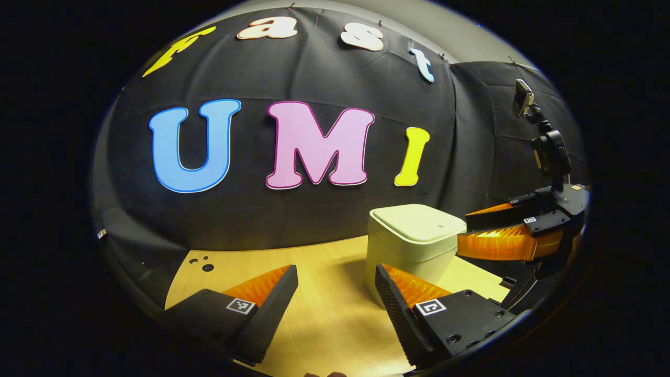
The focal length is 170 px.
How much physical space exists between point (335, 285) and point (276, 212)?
0.336 meters

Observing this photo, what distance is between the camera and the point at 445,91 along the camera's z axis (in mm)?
652

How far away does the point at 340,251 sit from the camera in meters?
0.633

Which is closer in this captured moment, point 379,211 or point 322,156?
point 379,211

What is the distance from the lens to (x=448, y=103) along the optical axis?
2.243ft

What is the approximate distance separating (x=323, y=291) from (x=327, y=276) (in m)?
0.076

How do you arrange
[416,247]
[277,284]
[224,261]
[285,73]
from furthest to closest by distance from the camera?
[224,261]
[285,73]
[416,247]
[277,284]

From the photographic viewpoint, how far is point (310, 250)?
63.5 centimetres

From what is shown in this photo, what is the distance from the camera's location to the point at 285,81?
391 mm

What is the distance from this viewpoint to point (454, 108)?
0.715 m

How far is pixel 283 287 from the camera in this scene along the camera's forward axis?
0.101m

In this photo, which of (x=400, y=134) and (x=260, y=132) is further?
(x=400, y=134)

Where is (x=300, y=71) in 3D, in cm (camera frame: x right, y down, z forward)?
(-11.0, -43.1, 39.6)

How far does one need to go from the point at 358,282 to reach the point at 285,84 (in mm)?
740

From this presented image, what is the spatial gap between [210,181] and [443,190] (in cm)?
115.1

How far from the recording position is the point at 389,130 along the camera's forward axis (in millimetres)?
585

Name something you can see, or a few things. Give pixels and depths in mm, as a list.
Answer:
- pale green bin (403, 262): 269 mm
- wooden table (324, 314): 333 mm

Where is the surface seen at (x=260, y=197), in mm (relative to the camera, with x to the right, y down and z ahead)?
(-239, 21, 501)
